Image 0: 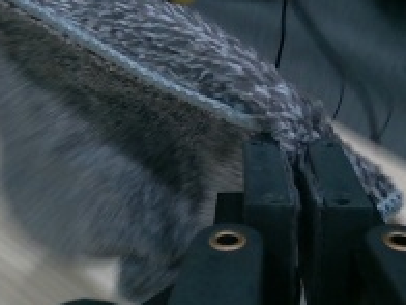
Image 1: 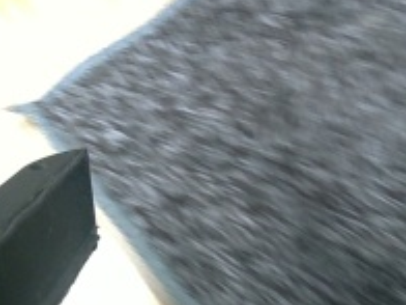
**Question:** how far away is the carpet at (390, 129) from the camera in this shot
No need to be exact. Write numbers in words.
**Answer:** six inches

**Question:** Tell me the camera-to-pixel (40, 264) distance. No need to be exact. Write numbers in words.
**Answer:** three inches

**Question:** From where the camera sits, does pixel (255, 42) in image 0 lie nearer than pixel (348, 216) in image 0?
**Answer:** no

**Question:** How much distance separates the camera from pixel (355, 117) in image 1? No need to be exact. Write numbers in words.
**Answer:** six inches

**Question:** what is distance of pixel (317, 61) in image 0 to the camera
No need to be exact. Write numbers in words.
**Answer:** sixty-two inches

